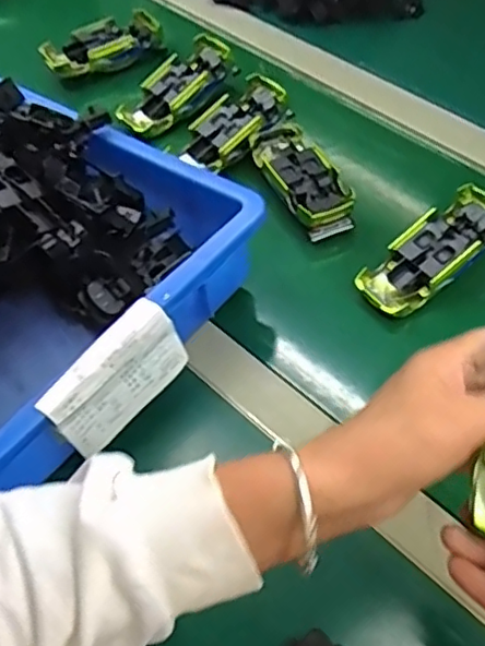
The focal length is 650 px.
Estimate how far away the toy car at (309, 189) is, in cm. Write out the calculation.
Edges: (268, 129), (344, 232)
Physical span ≈ 11.8 cm
Apparent span = sqrt((344 - 268)^2 + (232 - 129)^2) = 128 px
Distance = focal length * physical span / apparent span = 650 * 11.8 / 128 = 59.9 cm
